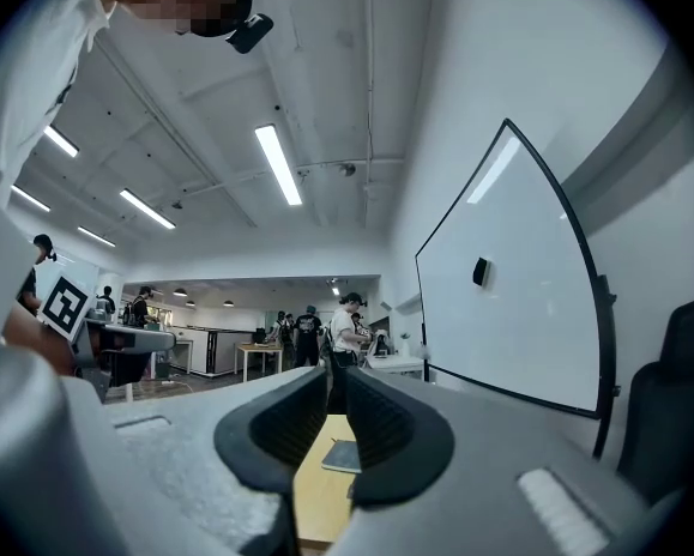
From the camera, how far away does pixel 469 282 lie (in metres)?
0.82

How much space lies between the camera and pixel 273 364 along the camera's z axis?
4.28 m

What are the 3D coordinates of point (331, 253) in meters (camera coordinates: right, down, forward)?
(-0.316, -0.502, 3.679)

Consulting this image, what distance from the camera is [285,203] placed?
3.29m

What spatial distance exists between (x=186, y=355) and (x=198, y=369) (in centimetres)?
45.7

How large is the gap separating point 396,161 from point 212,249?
4386mm

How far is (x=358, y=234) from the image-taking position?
12.447 ft

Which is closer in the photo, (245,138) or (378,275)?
(245,138)

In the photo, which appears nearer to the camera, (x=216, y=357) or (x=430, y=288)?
(x=430, y=288)

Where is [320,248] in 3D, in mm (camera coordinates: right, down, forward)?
(-545, -611, 3716)

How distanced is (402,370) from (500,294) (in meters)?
1.46

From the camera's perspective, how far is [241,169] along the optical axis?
7.945 feet

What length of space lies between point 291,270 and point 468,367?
336.5 cm

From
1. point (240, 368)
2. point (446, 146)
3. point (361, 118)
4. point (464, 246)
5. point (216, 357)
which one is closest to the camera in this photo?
point (464, 246)

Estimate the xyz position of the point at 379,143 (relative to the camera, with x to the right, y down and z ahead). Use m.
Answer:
(0.414, -1.642, 1.924)

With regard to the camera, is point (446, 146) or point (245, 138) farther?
point (245, 138)

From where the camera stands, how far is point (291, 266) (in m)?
3.62

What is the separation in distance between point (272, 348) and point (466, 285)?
3.78m

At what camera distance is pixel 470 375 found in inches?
29.58

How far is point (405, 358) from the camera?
2.09 meters

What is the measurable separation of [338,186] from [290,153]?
935 mm

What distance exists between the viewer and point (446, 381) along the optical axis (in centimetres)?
149.3

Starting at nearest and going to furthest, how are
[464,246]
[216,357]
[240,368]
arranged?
[464,246], [216,357], [240,368]
